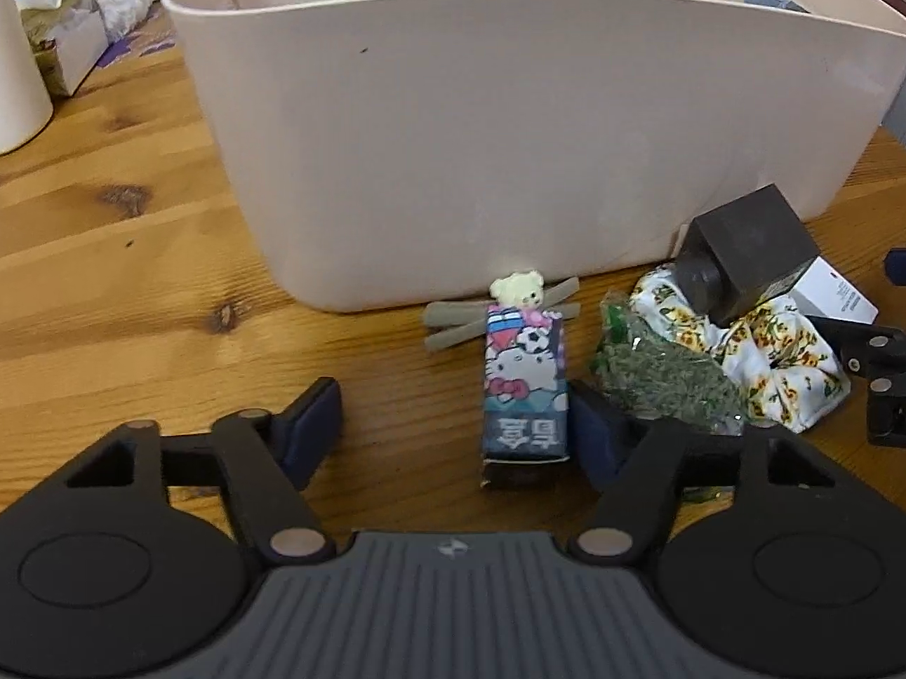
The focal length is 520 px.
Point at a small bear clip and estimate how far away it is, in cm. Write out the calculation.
Pixel: (517, 292)
Edges: (425, 324), (578, 287)
Apparent size = sqrt((578 - 425)**2 + (324 - 287)**2) = 157 px
Real size ~ 5.7 cm
Distance = focal length * real size / apparent size = 520 * 5.7 / 157 = 18.9 cm
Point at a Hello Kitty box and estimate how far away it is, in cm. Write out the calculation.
Pixel: (526, 389)
Edges: (483, 394), (567, 393)
Apparent size = sqrt((567 - 483)**2 + (394 - 393)**2) = 84 px
Real size ~ 2.4 cm
Distance = focal length * real size / apparent size = 520 * 2.4 / 84 = 14.9 cm
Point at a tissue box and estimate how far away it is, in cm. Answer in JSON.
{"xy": [70, 45], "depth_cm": 31.5}
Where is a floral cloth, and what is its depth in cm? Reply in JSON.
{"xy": [782, 361], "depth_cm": 16.7}
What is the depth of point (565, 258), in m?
0.181
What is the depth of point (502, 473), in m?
0.140
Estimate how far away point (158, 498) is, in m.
0.065
